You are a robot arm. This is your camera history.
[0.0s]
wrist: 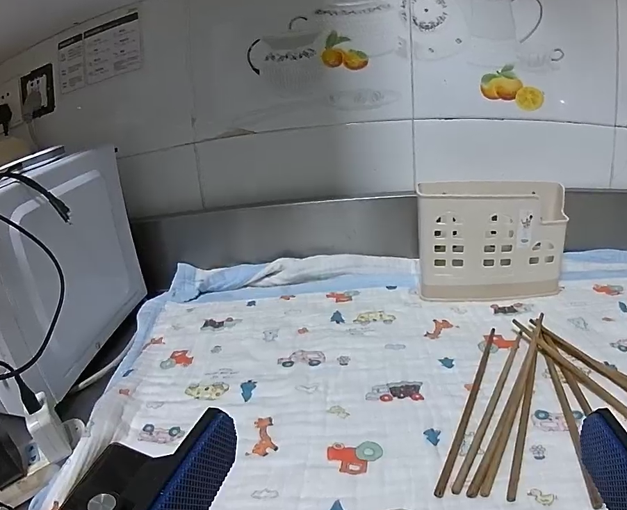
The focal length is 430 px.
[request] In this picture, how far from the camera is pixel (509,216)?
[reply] 472 mm
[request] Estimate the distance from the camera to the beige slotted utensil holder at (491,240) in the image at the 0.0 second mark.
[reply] 490 mm
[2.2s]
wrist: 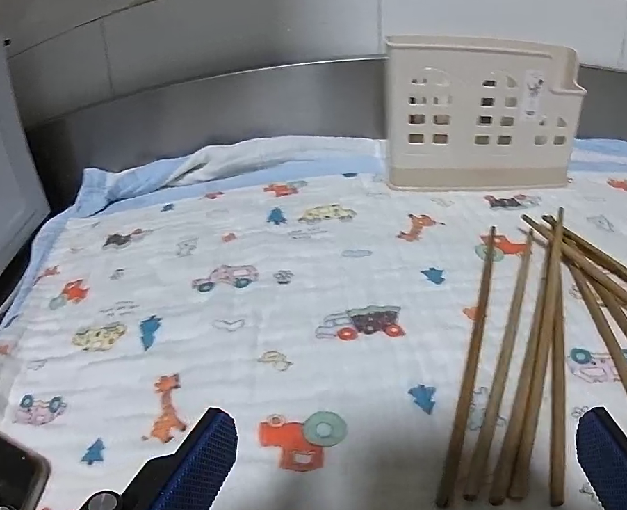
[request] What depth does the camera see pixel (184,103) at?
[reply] 461 mm
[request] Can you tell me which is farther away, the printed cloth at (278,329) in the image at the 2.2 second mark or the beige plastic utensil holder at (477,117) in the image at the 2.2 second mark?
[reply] the beige plastic utensil holder
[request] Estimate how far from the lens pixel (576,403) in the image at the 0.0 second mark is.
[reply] 320 mm
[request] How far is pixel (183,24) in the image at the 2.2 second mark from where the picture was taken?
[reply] 434 mm
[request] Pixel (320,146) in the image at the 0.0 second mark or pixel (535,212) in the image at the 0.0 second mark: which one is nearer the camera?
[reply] pixel (535,212) in the image at the 0.0 second mark
